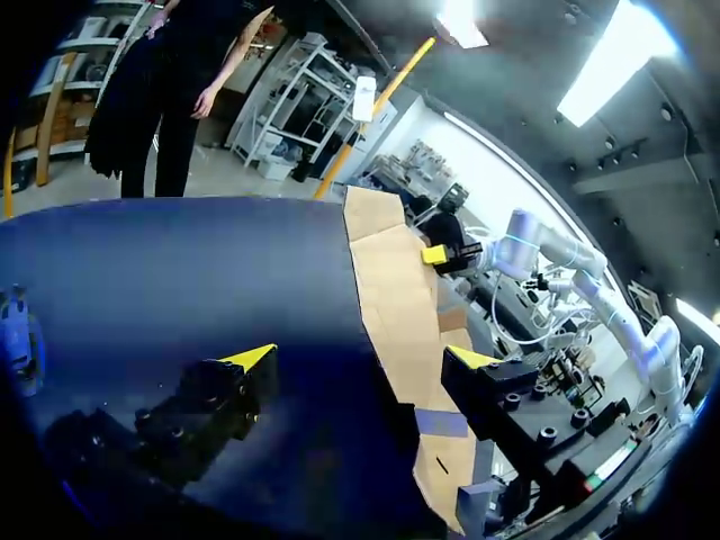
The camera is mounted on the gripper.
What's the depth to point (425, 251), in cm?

~33.8 cm.

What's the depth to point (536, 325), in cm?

~146.7 cm.

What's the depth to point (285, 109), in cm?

~238.2 cm.

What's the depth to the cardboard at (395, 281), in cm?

~25.5 cm.

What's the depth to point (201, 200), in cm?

~33.7 cm.

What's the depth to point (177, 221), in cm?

~26.6 cm.

